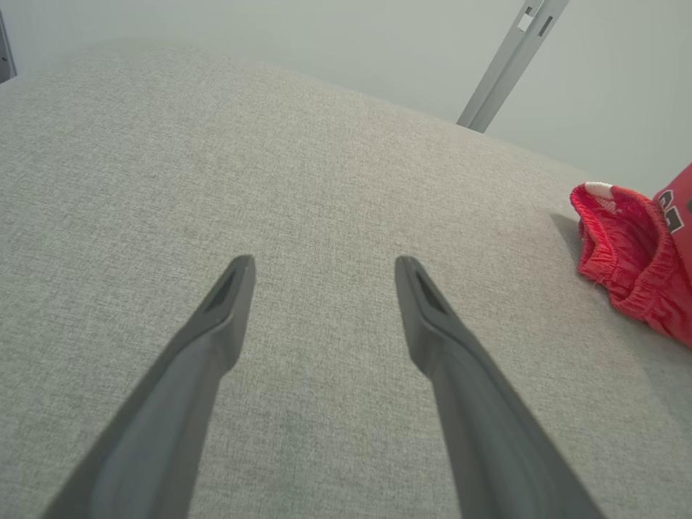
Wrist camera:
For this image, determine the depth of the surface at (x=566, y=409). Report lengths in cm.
20.8
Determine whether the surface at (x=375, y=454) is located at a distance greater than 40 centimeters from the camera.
Nope.
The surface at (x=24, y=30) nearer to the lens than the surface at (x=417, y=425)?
Nope.
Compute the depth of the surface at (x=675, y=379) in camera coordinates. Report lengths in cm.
25.0
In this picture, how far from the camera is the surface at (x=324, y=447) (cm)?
15.7
